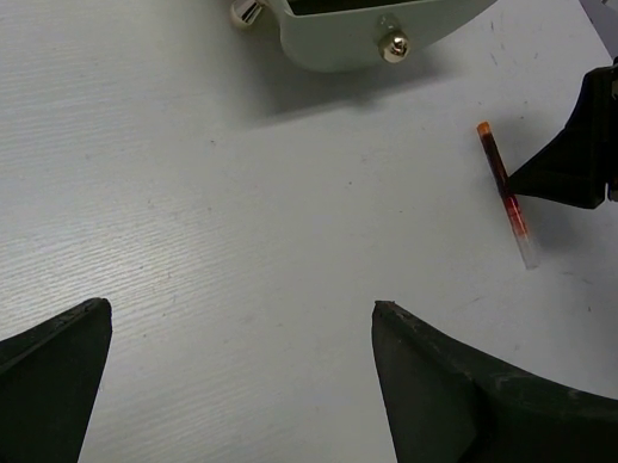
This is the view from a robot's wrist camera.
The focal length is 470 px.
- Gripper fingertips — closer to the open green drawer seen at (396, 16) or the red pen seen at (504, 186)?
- the open green drawer
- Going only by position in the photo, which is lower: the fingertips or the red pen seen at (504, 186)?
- the fingertips
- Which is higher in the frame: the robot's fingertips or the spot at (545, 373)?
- the robot's fingertips
